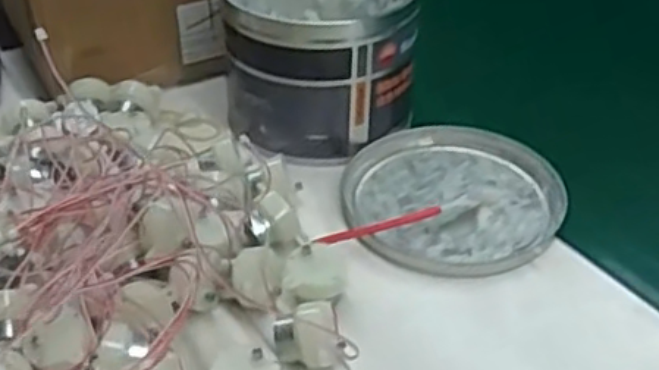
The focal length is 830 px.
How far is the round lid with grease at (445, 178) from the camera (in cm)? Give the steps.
Opposite edges: (340, 201), (568, 201)
Real size: about 14.0 cm
Size in the image = 568 - 340 = 228 px
Distance from the camera = focal length * real size / size in the image = 830 * 14.0 / 228 = 51.0 cm
